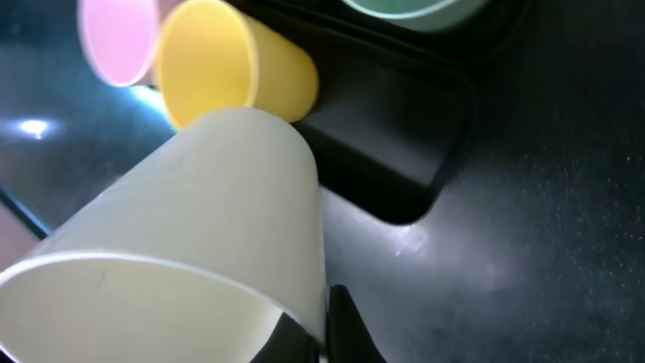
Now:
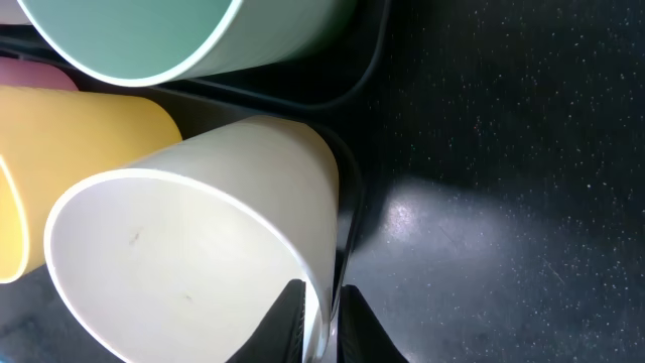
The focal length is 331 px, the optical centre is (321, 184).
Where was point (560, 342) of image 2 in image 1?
[578, 279]
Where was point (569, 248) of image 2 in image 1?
[601, 204]
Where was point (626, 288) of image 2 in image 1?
[639, 240]
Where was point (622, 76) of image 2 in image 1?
out of view
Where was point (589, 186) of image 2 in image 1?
[626, 157]
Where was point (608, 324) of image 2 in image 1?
[619, 267]
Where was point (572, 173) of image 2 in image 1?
[615, 146]
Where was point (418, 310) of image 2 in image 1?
[469, 241]
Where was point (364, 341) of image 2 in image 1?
on the gripper
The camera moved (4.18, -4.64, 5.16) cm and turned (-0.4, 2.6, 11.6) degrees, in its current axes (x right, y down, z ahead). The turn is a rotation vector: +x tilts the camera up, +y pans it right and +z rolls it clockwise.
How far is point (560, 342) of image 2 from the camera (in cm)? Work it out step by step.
In image 1: (578, 279)
Lens distortion: small
Corrected for the turn = (578, 279) rotated by (0.4, -2.6, -11.6) degrees = (567, 223)
Shift in y = 223 - 342 = -119 px
Pixels from centre = 223 - 184 = 39 px
Depth = (focal length × move down - pixels from centre × move ahead) / shift = (331 × (-4.64) - 39 × 5.16) / (-119) = (-1535.84 - 201.24) / (-119) = -1737.08 / (-119) = 14.6 cm
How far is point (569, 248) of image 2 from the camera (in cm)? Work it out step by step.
In image 1: (601, 204)
Lens distortion: small
Corrected for the turn = (601, 204) rotated by (0.4, -2.6, -11.6) degrees = (574, 148)
Shift in y = 148 - 248 = -100 px
Pixels from centre = 148 - 184 = -36 px
Depth = (focal length × move down - pixels from centre × move ahead) / shift = (331 × (-4.64) - (-36) × 5.16) / (-100) = (-1535.84 - (-185.76)) / (-100) = -1350.08 / (-100) = 13.5 cm
